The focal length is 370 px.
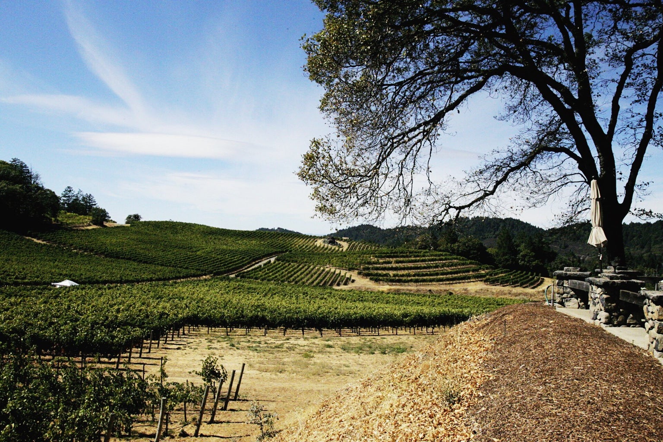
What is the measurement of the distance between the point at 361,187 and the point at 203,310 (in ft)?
89.5

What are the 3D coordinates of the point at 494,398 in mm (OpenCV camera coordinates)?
(2551, 2773, 5785)

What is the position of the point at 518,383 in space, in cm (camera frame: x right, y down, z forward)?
(296, 258, 587)

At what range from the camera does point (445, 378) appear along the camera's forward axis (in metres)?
7.46

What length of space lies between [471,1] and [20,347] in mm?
23083

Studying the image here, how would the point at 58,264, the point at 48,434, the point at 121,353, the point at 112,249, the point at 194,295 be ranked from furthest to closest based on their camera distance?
the point at 112,249 > the point at 58,264 > the point at 194,295 > the point at 121,353 > the point at 48,434

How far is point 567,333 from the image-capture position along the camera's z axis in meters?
7.31

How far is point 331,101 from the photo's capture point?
25.9 feet

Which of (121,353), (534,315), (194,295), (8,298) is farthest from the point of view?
(194,295)

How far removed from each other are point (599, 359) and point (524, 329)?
8.11 ft

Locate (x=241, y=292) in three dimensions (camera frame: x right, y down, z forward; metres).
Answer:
(-11.41, 9.07, 46.75)

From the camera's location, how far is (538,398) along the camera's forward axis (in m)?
5.17

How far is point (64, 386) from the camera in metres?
10.4

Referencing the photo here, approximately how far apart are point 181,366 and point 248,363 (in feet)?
10.9

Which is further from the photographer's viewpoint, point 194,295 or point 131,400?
point 194,295

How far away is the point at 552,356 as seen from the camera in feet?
20.8

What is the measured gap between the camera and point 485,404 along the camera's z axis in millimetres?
5734

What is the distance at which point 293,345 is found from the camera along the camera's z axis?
1006 inches

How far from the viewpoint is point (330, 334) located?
1267 inches

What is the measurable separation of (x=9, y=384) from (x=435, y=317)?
3161 cm

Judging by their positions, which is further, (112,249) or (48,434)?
(112,249)

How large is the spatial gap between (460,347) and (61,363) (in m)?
18.4

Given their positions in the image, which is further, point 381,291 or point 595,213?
point 381,291
